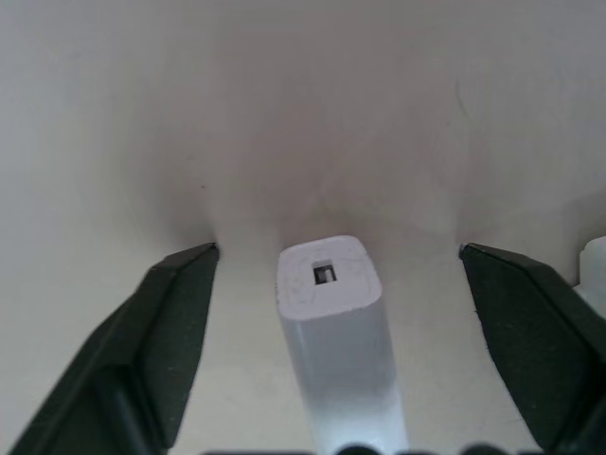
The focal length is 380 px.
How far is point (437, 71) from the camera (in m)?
0.091
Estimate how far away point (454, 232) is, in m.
0.105
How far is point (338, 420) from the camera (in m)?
0.084
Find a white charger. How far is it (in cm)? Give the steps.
Position in the image: (330, 309)
Edge pixels: (291, 358), (390, 340)
Span in pixels = sqrt((390 - 291)**2 + (358 - 340)**2) = 101 px
Physical span ~ 2.3 cm
Distance from the camera = focal length * physical span / span in pixels = 380 * 2.3 / 101 = 8.7 cm
